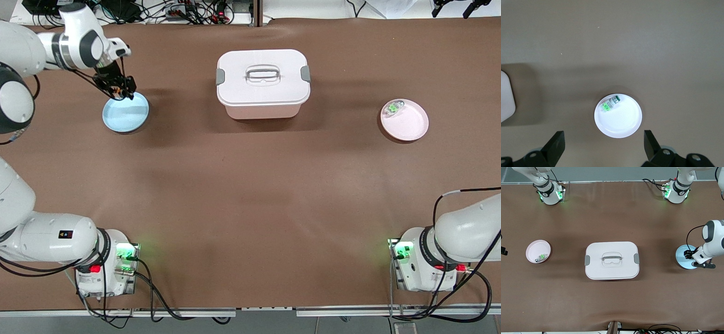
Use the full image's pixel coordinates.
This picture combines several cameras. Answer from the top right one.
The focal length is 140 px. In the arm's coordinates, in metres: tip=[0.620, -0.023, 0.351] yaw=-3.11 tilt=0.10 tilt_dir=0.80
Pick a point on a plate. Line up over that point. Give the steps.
Plate: at (621, 121)
Going straight down, the gripper lands at: (616, 82)
Gap right in the picture ≈ 0.020 m
Gap up in the picture ≈ -0.160 m
Picture right, in the arm's axes = (cos(yaw), sin(yaw)) = (cos(-3.11), sin(-3.11)) = (-1.000, -0.032)
Picture up, in the arm's axes = (-sin(yaw), cos(yaw)) = (0.032, -1.000)
Move = gap right · picture right + gap up · picture up = 0.020 · (-1.000, -0.032) + (-0.160) · (0.032, -1.000) = (-0.025, 0.159) m
Goal = tip + move = (0.620, -0.023) + (-0.025, 0.159) = (0.595, 0.136) m
Length of the move = √((-0.025)² + 0.159²) = 0.161 m
Lined up before moving (within 0.02 m)? 0.161 ≥ 0.02, so no
